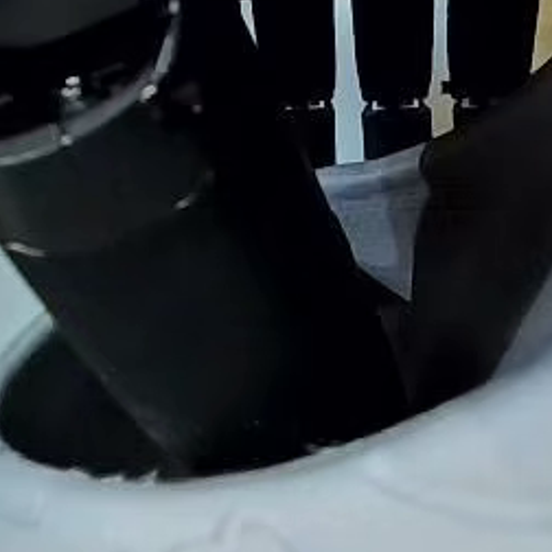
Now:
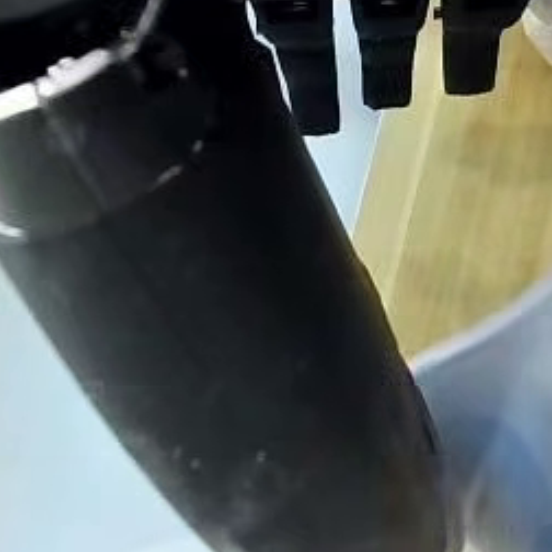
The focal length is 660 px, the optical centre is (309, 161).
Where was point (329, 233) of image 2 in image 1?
on the gripper
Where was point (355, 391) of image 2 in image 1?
on the gripper
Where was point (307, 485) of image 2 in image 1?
moved
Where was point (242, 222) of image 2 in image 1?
on the gripper
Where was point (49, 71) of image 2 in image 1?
moved
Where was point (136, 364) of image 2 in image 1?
on the gripper
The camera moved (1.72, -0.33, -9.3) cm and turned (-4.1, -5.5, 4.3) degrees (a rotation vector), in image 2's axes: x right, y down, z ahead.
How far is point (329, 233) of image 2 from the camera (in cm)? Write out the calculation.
In image 1: it moves with the camera, so can't triangulate
Depth ≈ 7.7 cm
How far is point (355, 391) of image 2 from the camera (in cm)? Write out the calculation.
In image 1: it moves with the camera, so can't triangulate
Depth ≈ 8.2 cm
